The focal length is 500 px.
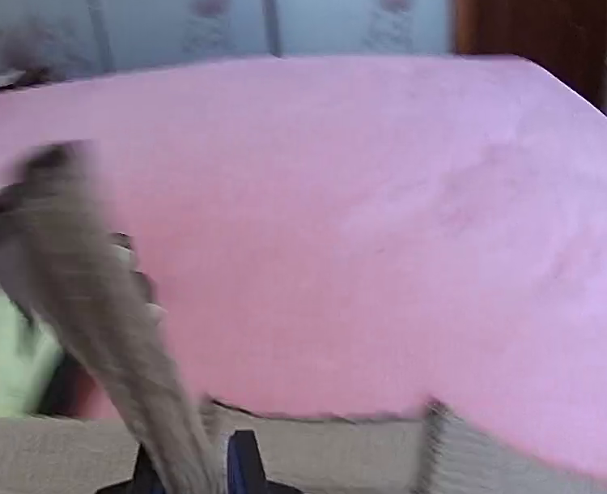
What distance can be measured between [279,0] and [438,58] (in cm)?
83.3

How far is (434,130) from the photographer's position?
30.48 inches

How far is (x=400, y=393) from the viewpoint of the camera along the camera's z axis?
1.106 ft

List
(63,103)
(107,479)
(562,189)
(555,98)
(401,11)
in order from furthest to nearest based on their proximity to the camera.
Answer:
1. (401,11)
2. (63,103)
3. (555,98)
4. (562,189)
5. (107,479)

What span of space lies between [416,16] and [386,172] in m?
1.428

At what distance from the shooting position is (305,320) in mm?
407

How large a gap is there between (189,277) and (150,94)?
723 mm

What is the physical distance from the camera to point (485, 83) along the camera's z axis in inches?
39.33

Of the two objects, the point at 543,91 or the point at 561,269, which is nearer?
the point at 561,269

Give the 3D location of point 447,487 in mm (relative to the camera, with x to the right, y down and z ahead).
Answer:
(93, 137, 263)

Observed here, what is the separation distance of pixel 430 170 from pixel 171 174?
0.351 m

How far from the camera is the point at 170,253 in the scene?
499 mm

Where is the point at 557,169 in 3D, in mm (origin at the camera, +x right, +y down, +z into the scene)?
(372, -120, 646)

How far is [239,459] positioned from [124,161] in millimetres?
687

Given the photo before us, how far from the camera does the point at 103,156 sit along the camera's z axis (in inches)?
29.19

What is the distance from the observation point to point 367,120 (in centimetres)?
81.0

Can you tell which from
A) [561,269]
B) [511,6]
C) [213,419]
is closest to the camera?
[213,419]

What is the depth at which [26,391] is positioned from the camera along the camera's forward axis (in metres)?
0.292

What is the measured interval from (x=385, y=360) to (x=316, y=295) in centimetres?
9.5

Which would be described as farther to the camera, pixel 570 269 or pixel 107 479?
pixel 570 269

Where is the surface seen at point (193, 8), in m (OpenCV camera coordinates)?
(-0.382, -0.954, 1.764)

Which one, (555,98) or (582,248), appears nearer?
(582,248)

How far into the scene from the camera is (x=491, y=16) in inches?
89.23
